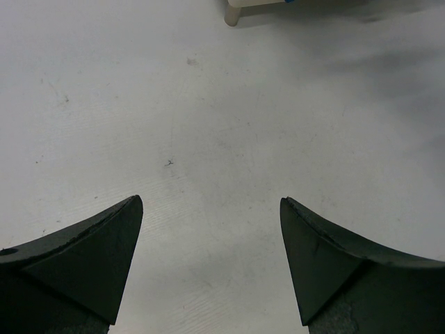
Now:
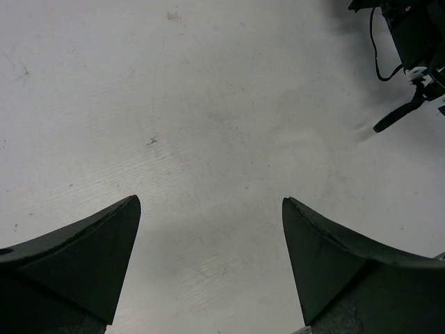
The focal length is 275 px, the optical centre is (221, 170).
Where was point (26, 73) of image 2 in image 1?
[67, 100]
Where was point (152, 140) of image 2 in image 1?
[169, 162]
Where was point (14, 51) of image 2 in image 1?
[58, 82]
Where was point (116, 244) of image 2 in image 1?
on the gripper
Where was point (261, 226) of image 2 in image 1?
[262, 243]
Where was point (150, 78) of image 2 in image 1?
[170, 110]
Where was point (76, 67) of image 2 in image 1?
[109, 97]
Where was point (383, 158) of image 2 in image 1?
[369, 187]
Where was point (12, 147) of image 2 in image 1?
[48, 161]
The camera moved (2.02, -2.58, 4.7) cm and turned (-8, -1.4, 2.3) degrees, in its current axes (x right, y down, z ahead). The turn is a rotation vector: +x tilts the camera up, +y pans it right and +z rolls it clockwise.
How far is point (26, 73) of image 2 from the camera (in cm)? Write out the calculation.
Match in image 1: (67, 100)
Lens distortion: small
Without the rotation = (67, 100) rotated by (8, 1.4, -2.3) degrees = (65, 65)
Parallax in x = 65 − 26 = 39 px
Pixels from centre = 65 − 221 = -156 px
Depth = (focal length × move right − pixels from centre × move ahead) ÷ parallax = (275 × 2.02 − (-156) × 4.7) ÷ 39 = (555.5 − (-733.2)) ÷ 39 = 1288.7 ÷ 39 = 33.0 cm
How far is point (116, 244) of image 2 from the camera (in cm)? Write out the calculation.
Match in image 1: it moves with the camera, so can't triangulate
Estimated depth ≈ 11.5 cm
